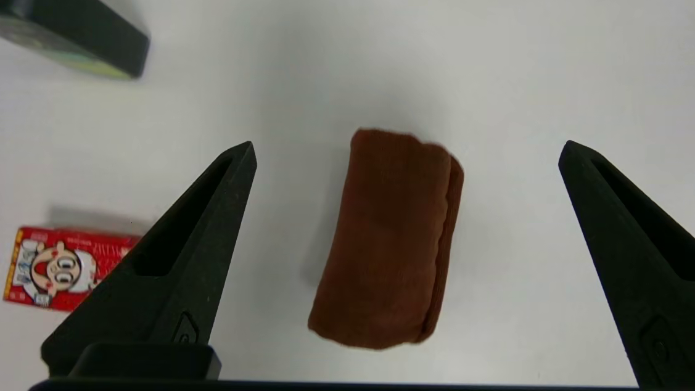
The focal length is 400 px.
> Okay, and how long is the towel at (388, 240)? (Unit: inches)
5 inches
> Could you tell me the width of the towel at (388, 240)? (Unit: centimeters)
7 centimeters
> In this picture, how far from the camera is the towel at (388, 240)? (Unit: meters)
0.23 meters
